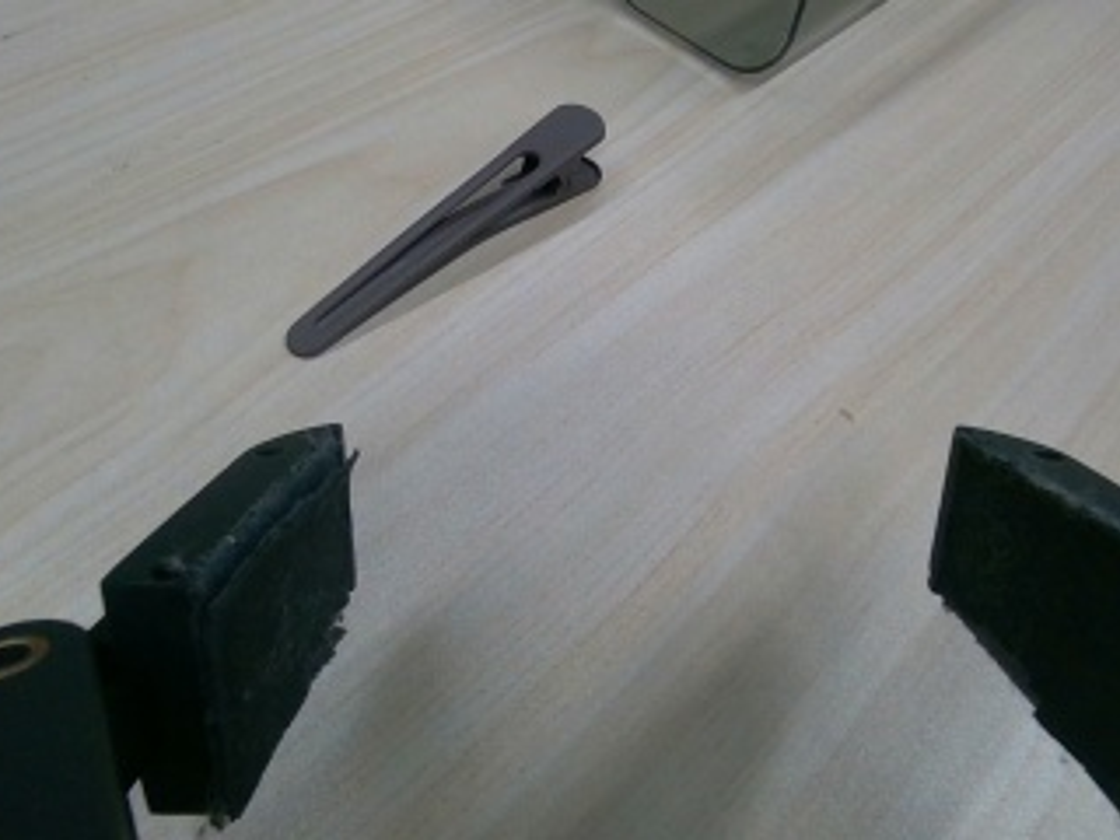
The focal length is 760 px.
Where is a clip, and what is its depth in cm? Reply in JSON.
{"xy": [453, 225], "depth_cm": 15.5}
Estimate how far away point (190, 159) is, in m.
0.168
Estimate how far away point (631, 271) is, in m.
0.160
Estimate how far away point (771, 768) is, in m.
0.112
